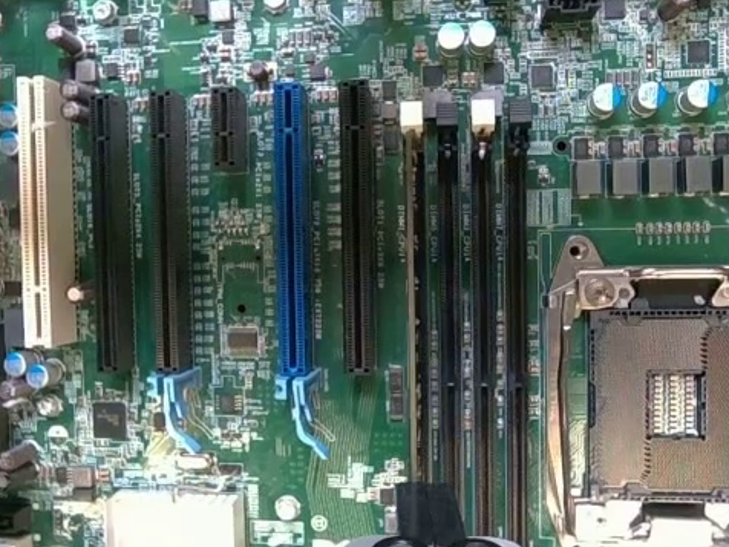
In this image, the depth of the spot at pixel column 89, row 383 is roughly 20.7 centimeters.
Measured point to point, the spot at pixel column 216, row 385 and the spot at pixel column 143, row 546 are 5.7 centimeters apart.
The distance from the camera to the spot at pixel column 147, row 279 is 20.1 centimeters.
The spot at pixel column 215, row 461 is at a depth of 20.2 centimeters.
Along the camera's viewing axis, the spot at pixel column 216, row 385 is 20.1 centimeters out.
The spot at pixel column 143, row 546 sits 19.6 centimeters from the camera.
